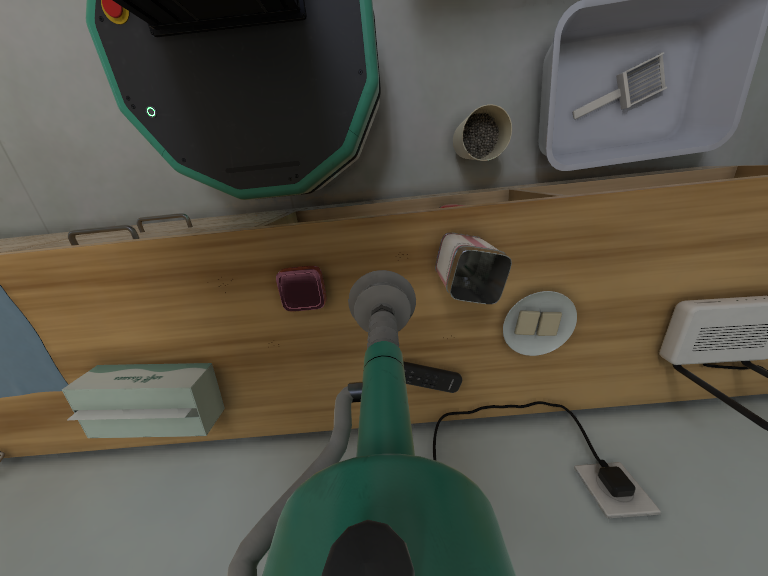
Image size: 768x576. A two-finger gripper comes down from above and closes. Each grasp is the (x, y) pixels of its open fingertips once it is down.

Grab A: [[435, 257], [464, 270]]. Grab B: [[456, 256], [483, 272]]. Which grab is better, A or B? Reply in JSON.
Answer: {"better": "A", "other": "finger_hits_object"}

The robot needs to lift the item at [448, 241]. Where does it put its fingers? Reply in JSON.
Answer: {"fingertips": [[435, 245], [467, 268]]}

